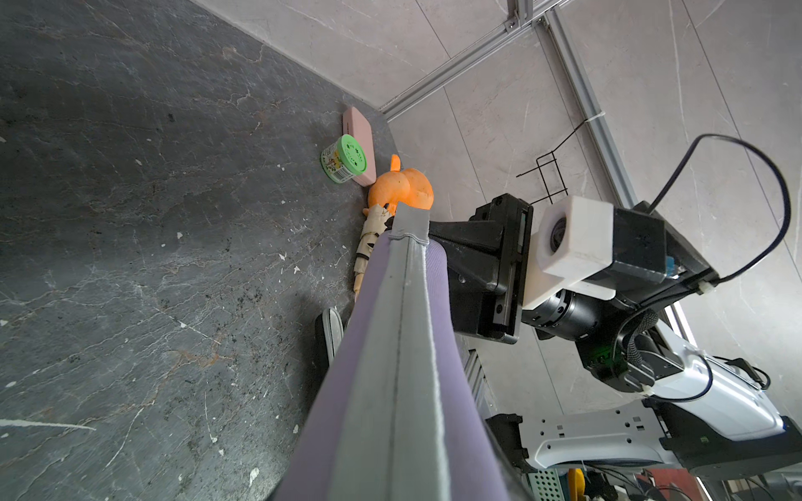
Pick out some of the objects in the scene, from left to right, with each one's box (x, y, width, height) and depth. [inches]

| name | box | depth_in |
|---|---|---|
| green-lidded plastic jar | [320, 134, 47, 49] | 18.4 |
| pink box | [343, 106, 33, 81] | 22.8 |
| orange plush toy | [363, 154, 71, 62] | 24.8 |
| black wire rack | [516, 120, 73, 85] | 28.2 |

